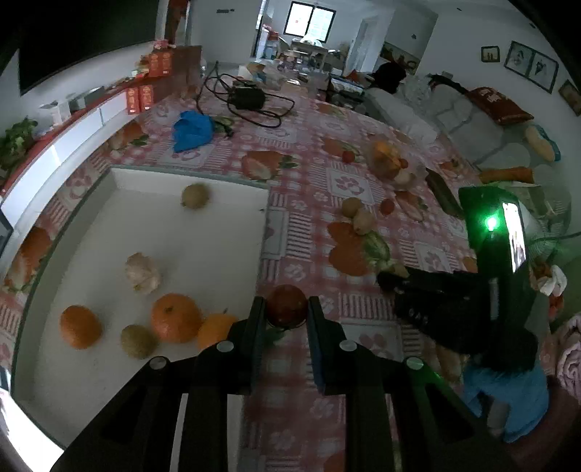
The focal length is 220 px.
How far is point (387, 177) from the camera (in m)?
0.34
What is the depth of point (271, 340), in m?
0.17
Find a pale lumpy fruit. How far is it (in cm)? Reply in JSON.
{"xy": [142, 272], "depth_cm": 14.9}
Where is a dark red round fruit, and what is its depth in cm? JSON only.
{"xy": [286, 305], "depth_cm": 10.8}
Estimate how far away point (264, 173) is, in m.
0.29
